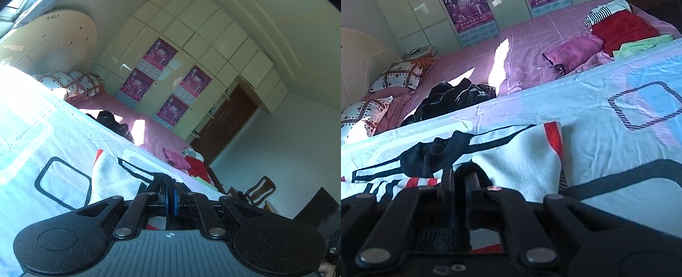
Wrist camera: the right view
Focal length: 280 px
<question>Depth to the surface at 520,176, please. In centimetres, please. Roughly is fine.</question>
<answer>Around 36 centimetres.</answer>
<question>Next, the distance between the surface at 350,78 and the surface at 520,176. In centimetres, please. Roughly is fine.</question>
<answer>Around 178 centimetres.</answer>
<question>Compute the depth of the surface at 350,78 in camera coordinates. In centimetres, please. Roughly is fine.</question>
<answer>Around 168 centimetres.</answer>
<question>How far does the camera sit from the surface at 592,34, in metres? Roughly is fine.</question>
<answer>Around 1.29 metres.</answer>
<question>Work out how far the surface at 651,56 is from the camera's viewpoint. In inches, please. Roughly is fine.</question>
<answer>Around 20 inches.</answer>
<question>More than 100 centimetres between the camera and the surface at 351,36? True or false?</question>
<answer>True.</answer>
